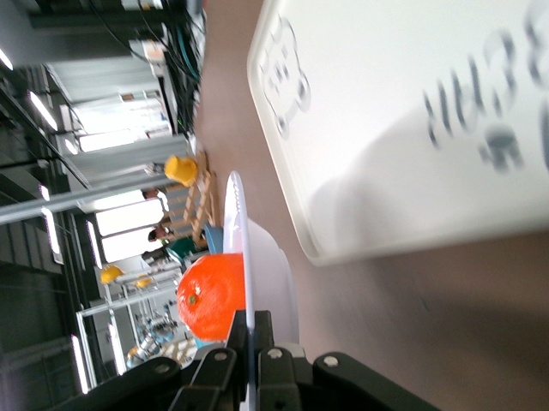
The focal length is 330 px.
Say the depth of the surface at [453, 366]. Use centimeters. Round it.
23
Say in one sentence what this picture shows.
A black gripper reaches toward an orange fruit by a white dish on a brown table, with a white printed tray nearby and a large indoor space behind.
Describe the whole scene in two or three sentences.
The view is turned sideways, with a brown tabletop filling the right side and a white tray with a cartoon animal and grey lettering lying on it. A black gripper at the bottom edge is close to an orange fruit and a white dish. On the left is a cluttered indoor space with bright windows, ceiling lights, metal rails and some yellow objects.
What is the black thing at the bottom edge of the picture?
A gripper
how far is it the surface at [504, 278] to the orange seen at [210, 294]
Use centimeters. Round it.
17
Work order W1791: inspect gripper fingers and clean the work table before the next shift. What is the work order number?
W1791
